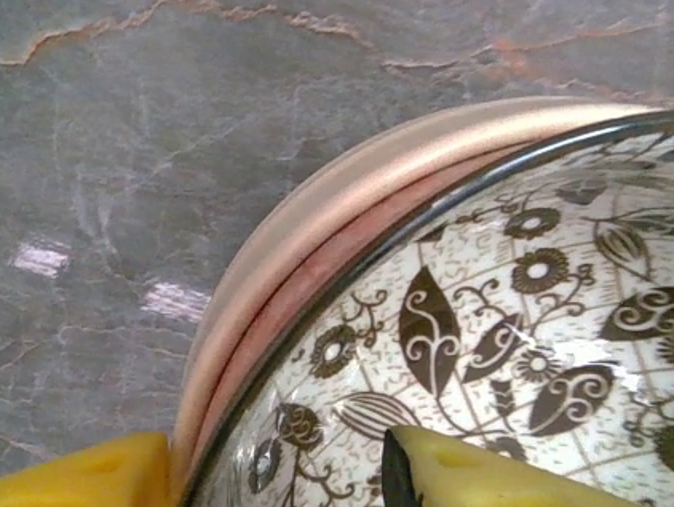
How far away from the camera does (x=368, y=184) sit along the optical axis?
8.3 cm

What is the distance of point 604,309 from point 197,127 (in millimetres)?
92

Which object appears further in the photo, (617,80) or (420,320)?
(617,80)

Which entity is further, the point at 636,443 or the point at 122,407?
the point at 122,407

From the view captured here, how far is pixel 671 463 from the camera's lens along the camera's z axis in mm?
132

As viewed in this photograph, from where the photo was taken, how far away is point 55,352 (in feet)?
0.502

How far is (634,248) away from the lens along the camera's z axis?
120 mm

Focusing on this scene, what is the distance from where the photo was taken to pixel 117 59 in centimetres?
13.2

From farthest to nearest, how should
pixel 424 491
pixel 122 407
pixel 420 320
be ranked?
pixel 122 407 → pixel 420 320 → pixel 424 491

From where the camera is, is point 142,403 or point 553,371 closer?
point 553,371

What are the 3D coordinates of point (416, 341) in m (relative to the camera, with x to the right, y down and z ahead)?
(0.014, 0.016, 0.118)

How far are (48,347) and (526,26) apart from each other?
0.448 feet

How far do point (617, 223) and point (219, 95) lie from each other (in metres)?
0.084

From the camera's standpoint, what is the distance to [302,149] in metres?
0.144

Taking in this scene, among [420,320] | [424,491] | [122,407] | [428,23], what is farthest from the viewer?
[122,407]

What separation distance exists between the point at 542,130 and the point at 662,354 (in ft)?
0.211

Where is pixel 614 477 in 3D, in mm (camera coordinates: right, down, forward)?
(56, 45, 135)

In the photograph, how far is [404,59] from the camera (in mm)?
140

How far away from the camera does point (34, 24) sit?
12.7 cm

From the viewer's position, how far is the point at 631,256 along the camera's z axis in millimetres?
121

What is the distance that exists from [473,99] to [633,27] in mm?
38

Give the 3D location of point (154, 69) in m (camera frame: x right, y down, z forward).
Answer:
(-0.040, -0.040, 0.133)

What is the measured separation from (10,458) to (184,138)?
0.326 feet
